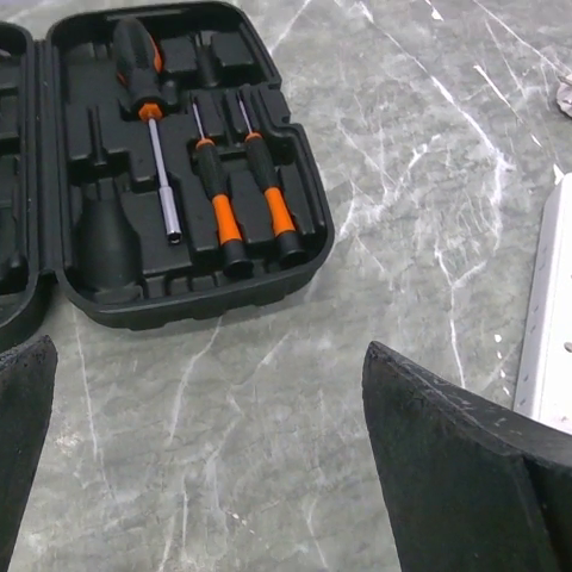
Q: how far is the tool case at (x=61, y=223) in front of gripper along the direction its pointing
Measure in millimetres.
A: 114 millimetres
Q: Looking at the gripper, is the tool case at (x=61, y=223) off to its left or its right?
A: left
